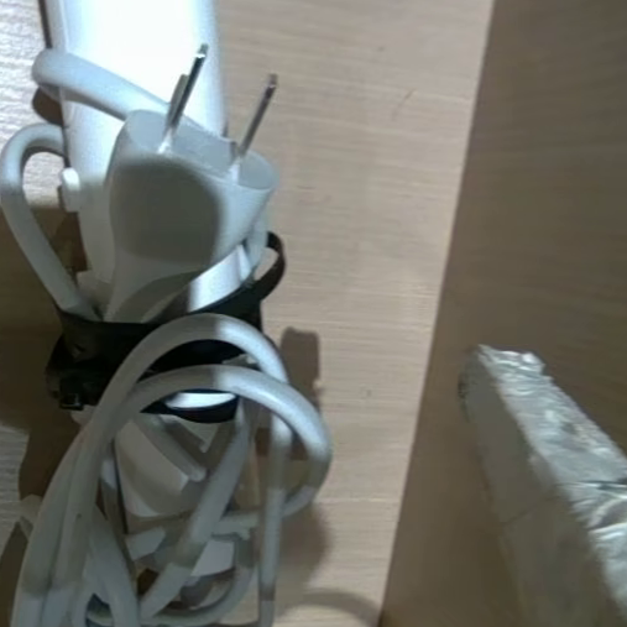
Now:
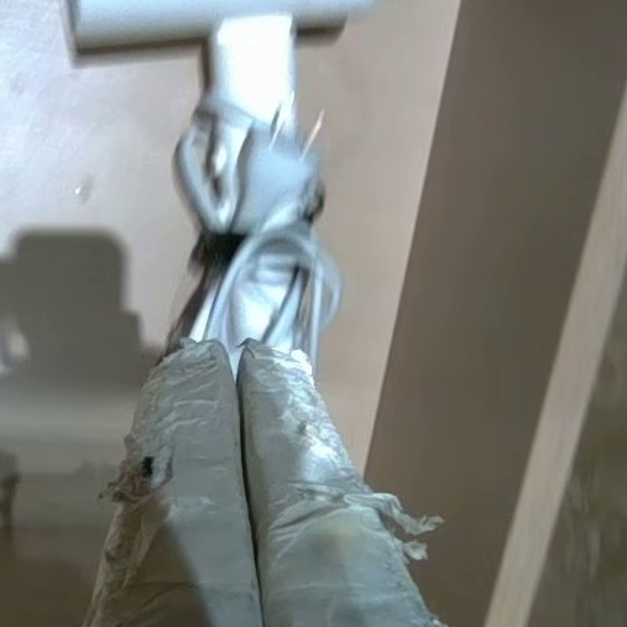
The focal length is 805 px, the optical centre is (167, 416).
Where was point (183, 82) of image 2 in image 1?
[21, 33]
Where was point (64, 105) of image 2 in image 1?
out of view
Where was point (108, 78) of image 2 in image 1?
out of view
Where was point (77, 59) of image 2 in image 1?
out of view
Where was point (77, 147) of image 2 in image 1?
out of view
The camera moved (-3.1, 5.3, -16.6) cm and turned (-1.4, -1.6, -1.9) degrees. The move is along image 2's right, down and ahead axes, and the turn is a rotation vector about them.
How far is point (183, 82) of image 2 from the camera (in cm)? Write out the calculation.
In image 1: (21, 33)
Lens distortion: small
Corrected for the turn = (21, 33) rotated by (1.4, 1.6, 1.9) degrees = (56, 6)
Disparity in x = 56 - 183 = -127 px
Pixels from centre = 56 - 167 = -111 px
Depth = (focal length · move right - pixels from centre · move ahead) / disparity = (805 · (-3.1) - (-111) · (-16.6)) / (-127) = (-2495.5 - 1842.6) / (-127) = -4338.1 / (-127) = 34.2 cm
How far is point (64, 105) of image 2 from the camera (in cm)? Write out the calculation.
In image 1: out of view, so can't triangulate
Depth ≈ 33.4 cm
